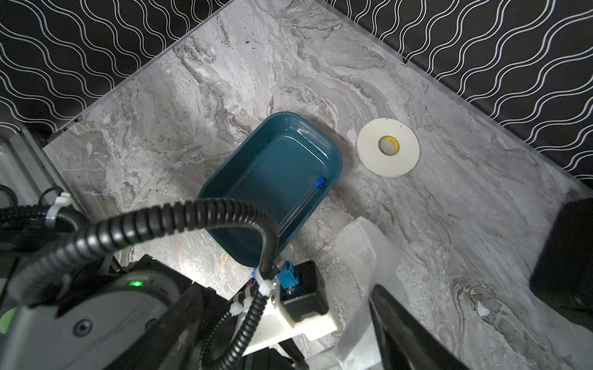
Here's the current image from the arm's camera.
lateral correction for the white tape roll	right
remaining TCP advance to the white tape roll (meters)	0.361
